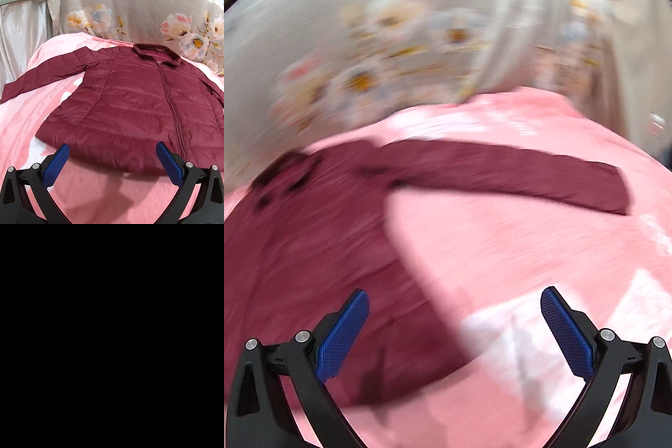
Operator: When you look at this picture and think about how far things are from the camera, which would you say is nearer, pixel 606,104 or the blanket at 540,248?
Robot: blanket at 540,248
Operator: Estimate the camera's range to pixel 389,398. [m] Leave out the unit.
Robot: 0.106
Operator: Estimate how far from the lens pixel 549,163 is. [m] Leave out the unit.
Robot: 0.296
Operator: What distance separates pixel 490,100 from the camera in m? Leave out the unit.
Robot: 0.584
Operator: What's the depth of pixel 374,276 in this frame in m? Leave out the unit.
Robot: 0.192
